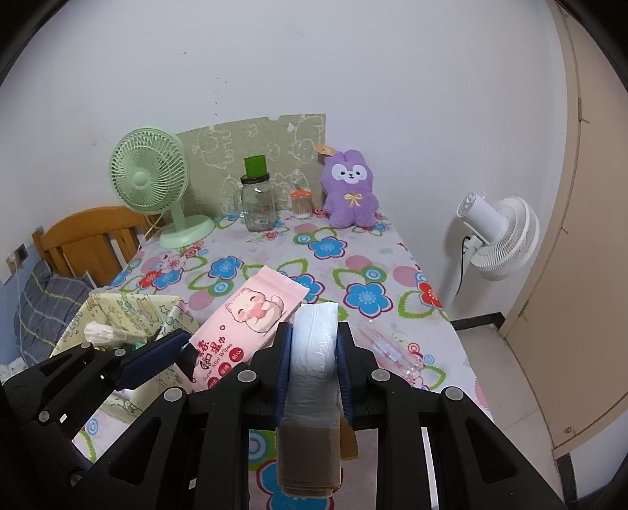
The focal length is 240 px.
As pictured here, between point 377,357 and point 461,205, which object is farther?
point 461,205

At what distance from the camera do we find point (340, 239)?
551 millimetres

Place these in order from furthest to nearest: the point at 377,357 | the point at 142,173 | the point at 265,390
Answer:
1. the point at 142,173
2. the point at 377,357
3. the point at 265,390

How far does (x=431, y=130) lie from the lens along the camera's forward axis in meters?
0.57

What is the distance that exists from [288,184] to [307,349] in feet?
2.10

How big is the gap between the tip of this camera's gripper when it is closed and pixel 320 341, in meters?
0.02

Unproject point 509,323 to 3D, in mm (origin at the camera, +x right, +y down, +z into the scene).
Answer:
(1113, 304, 999)

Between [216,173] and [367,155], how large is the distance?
17.44 inches

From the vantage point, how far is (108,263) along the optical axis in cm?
75.0

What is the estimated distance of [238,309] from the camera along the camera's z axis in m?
0.14

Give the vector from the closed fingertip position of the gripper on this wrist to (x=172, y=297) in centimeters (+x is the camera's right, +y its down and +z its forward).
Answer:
(-17.2, -0.2, 13.0)

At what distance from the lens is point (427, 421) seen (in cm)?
6.3

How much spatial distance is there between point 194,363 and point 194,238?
537 millimetres

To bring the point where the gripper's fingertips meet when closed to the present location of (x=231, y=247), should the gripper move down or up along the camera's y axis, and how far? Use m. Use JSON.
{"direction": "up", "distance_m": 0.086}

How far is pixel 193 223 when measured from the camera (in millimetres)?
630

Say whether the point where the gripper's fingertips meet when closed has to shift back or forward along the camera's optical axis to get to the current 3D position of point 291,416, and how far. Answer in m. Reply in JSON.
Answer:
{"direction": "back", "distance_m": 0.038}

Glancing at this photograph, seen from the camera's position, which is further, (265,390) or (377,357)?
(377,357)

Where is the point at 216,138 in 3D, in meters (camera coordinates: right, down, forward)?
(-0.270, -0.371, 0.575)

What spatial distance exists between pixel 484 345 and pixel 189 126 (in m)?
1.63

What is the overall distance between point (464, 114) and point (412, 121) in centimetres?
19.5

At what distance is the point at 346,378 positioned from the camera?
0.256 ft

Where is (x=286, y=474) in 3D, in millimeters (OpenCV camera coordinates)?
(-11, 93, 80)

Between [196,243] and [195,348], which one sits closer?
[195,348]

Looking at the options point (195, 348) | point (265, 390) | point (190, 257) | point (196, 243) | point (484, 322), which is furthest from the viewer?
point (484, 322)

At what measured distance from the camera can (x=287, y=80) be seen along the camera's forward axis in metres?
0.49

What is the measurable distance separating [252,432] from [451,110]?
0.88 m

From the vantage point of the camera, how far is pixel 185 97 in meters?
0.49
